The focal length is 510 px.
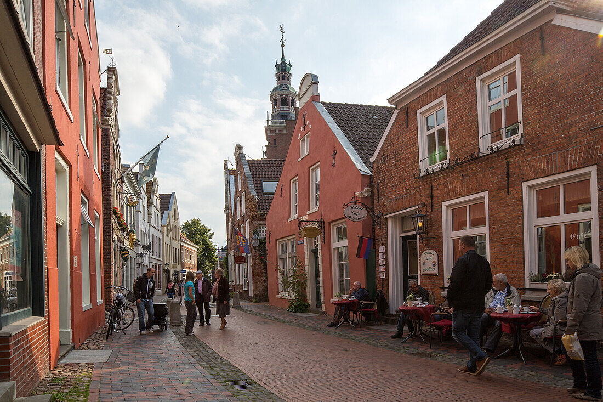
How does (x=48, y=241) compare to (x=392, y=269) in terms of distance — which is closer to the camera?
(x=48, y=241)

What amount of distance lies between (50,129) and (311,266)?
514 inches

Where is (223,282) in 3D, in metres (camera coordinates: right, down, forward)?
(-2.07, 2.15, 13.55)

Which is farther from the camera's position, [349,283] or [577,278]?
[349,283]

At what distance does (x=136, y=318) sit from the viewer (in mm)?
17781

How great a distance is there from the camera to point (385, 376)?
671 cm

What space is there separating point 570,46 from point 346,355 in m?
6.12

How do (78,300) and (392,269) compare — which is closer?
(78,300)

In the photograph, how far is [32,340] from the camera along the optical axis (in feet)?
19.5

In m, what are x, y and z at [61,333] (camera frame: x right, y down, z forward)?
(-4.20, 2.32, 8.94)

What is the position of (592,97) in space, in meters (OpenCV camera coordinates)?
(4.34, -1.54, 7.61)

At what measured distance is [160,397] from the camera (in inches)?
221

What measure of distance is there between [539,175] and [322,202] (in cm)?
937

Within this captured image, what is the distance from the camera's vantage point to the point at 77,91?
1058 centimetres

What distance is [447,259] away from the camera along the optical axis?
35.4 ft

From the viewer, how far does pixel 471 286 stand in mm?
6574

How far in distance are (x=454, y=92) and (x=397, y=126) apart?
236 centimetres

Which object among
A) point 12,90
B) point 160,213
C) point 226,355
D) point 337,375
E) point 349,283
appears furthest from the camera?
point 160,213

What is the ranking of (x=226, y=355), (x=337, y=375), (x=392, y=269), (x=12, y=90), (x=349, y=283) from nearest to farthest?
(x=12, y=90)
(x=337, y=375)
(x=226, y=355)
(x=392, y=269)
(x=349, y=283)

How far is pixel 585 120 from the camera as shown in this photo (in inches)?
303

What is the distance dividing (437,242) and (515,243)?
2342 millimetres

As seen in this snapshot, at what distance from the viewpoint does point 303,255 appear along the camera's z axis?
19062 millimetres

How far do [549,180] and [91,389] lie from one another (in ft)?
24.1
